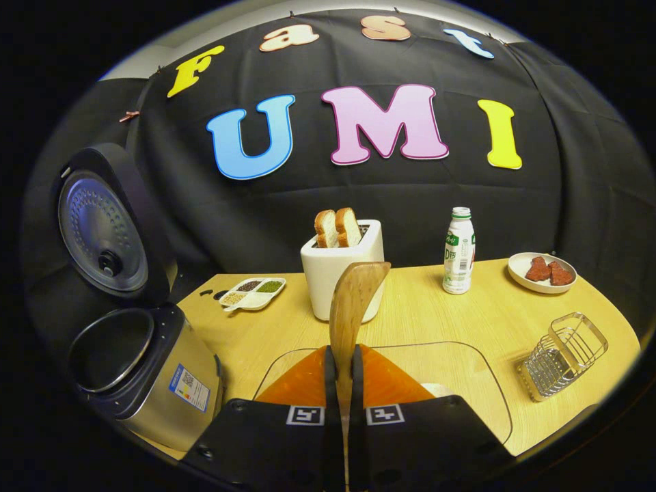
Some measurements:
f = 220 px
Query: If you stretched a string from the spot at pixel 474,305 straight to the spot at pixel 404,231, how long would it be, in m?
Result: 0.345 meters
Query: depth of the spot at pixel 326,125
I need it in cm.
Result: 56.6 centimeters
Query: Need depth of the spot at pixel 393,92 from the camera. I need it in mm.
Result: 496 millimeters
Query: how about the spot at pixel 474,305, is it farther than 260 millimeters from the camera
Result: Yep
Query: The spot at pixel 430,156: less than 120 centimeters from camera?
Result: Yep
